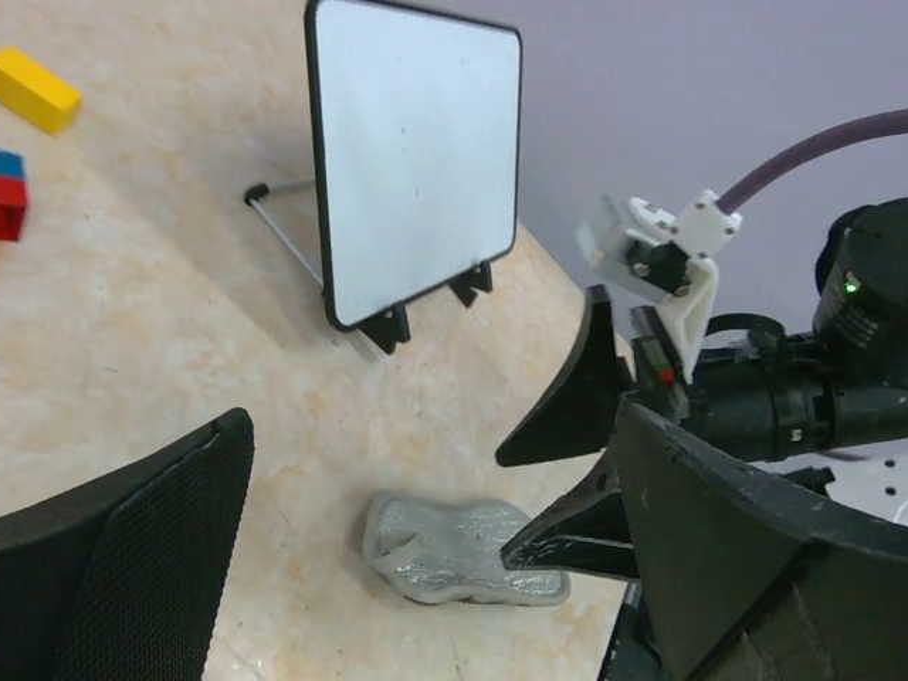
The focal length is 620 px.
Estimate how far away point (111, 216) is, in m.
0.39
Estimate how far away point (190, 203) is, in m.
0.44
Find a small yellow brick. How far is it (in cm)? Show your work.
Pixel: (16, 81)
Edge pixels: (14, 111), (44, 68)
Size in pixels = sqrt((44 - 14)^2 + (111 - 68)^2) = 52 px
True size ≈ 3.4 cm
Depth = focal length * true size / size in pixels = 620 * 3.4 / 52 = 40.5 cm
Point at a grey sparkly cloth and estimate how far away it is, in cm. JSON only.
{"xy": [430, 546], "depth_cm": 39.0}
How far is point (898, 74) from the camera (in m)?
0.59
